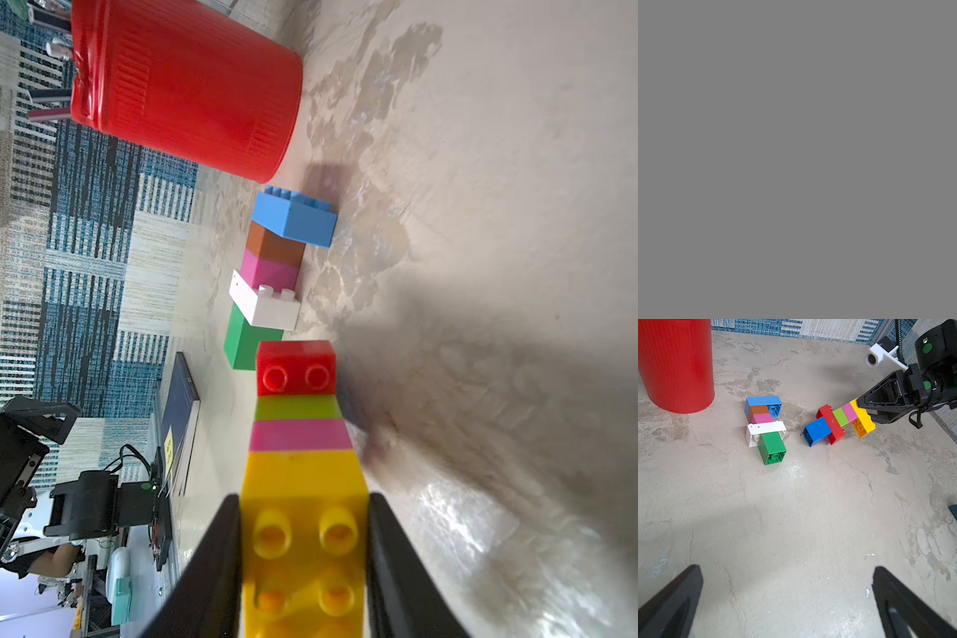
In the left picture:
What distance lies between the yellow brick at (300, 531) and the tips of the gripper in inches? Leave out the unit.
0.5

